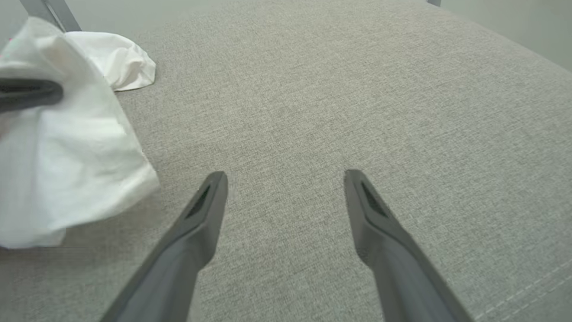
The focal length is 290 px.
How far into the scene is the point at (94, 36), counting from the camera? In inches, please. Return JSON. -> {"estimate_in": 9.9}
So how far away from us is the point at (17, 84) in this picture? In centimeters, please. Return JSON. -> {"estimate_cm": 11.3}
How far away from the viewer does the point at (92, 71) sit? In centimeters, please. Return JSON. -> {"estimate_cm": 12.8}
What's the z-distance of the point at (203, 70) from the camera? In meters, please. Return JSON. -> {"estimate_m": 0.263}
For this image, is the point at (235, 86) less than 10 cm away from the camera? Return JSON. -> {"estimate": false}
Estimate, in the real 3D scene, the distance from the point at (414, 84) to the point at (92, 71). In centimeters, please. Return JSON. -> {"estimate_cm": 21.5}
